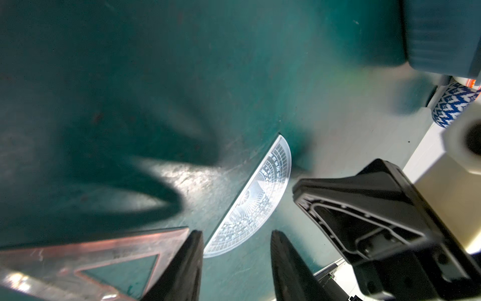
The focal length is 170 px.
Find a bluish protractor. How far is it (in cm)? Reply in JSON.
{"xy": [260, 198], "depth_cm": 14.4}
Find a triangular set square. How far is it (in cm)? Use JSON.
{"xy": [78, 260], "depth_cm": 7.8}
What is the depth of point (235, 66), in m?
0.08
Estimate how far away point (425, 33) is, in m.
0.16
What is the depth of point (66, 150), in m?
0.06
